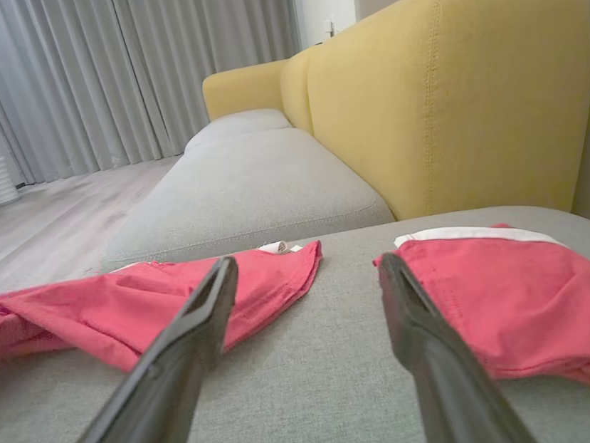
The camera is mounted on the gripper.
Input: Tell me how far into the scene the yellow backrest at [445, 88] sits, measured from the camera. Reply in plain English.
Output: The z-distance from the camera to the yellow backrest at [445, 88] is 52.5 centimeters.
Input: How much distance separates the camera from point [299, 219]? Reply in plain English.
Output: From the lens, point [299, 219] is about 63.4 centimeters away.
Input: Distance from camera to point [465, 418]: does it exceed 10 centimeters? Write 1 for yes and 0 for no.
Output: 0
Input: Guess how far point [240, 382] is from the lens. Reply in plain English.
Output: From the viewpoint of this photo, point [240, 382] is 23.9 centimeters away.
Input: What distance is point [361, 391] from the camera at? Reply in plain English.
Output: Relative to the camera, point [361, 391] sits at a depth of 21.8 centimeters.
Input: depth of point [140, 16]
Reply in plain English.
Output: The depth of point [140, 16] is 324.9 centimeters.
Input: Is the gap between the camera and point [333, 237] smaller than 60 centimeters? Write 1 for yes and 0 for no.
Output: 1
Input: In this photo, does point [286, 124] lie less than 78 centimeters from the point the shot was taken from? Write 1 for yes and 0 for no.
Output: 0
